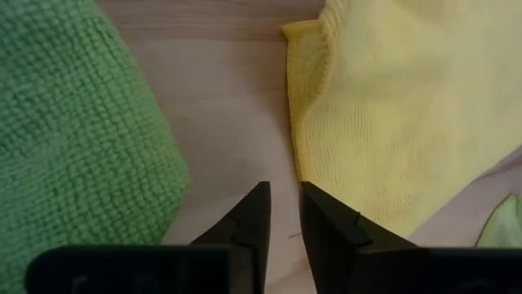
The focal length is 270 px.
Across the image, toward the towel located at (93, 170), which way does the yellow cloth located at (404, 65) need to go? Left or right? left
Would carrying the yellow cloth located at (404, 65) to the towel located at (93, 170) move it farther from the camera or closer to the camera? closer
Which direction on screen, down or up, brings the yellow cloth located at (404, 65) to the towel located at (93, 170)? down
